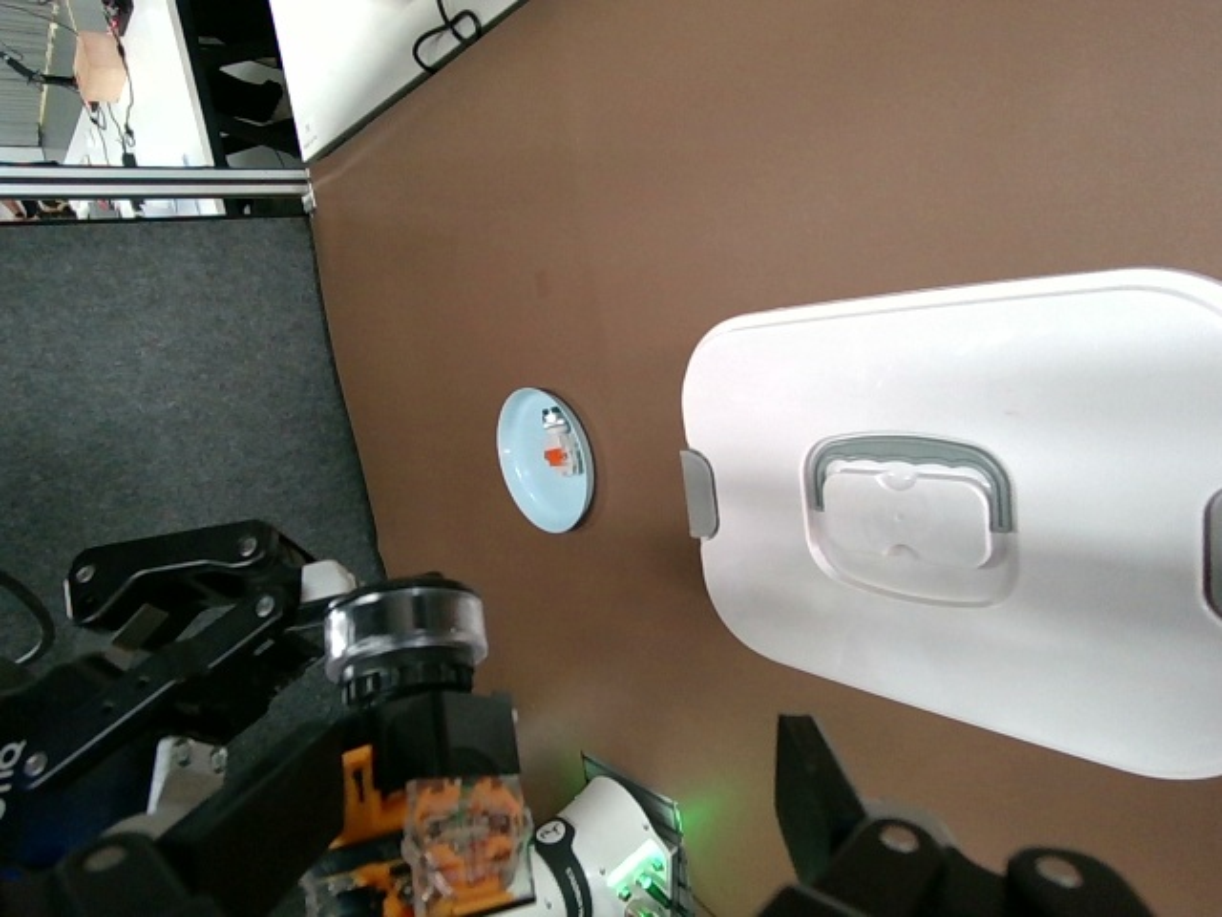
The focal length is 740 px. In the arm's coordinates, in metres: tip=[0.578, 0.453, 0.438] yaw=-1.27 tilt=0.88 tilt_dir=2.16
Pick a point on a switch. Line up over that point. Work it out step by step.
Switch: at (430, 755)
Going straight down, the gripper lands at: (1056, 448)
Offset right in the picture ≈ -0.021 m
Offset up in the picture ≈ -0.007 m
Picture right, in the arm's axes = (cos(yaw), sin(yaw)) = (cos(-1.27), sin(-1.27)) = (0.296, -0.955)
Picture up, in the arm's axes = (-sin(yaw), cos(yaw)) = (0.955, 0.296)
Move = offset right × picture right + offset up × picture up = -0.021 × (0.296, -0.955) + (-0.007) × (0.955, 0.296) = (-0.013, 0.018) m
Target = tip + move = (0.578, 0.453) + (-0.013, 0.018) = (0.565, 0.471) m
Length of the move = √((-0.013)² + 0.018²) = 0.022 m
Lined up to begin with (within 0.02 m)? 0.022 ≥ 0.02, so no
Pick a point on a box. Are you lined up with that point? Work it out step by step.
Box: at (1108, 383)
Going straight down, the gripper lands at: (1056, 448)
Offset right in the picture ≈ 0.016 m
Offset up in the picture ≈ 0.035 m
Picture right, in the arm's axes = (cos(yaw), sin(yaw)) = (cos(-1.27), sin(-1.27)) = (0.296, -0.955)
Picture up, in the arm's axes = (-sin(yaw), cos(yaw)) = (0.955, 0.296)
Move = offset right × picture right + offset up × picture up = 0.016 × (0.296, -0.955) + 0.035 × (0.955, 0.296) = (0.038, -0.005) m
Target = tip + move = (0.578, 0.453) + (0.038, -0.005) = (0.616, 0.448) m
Length of the move = √(0.038² + (-0.005)²) = 0.038 m
Lined up (within 0.02 m)? 0.038 ≥ 0.02, so no
